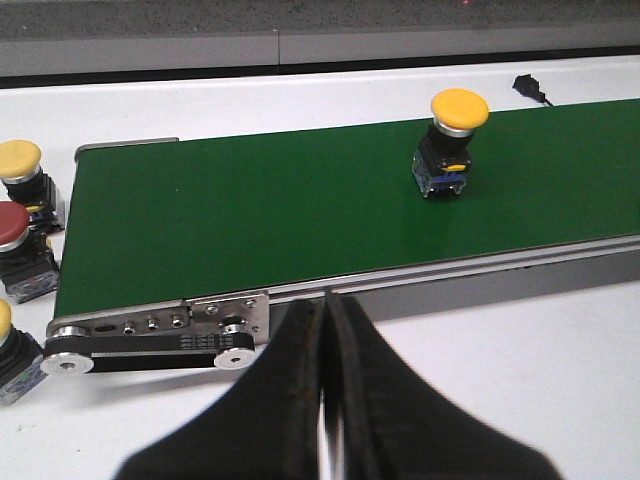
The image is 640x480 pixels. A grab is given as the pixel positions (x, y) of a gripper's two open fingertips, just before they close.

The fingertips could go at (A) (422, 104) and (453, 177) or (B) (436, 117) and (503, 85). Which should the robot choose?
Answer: A

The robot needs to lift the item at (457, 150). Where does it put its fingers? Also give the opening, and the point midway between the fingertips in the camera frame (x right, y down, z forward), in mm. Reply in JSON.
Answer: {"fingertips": [[408, 127], [492, 151]], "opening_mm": 60, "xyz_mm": [91, -56, 348]}

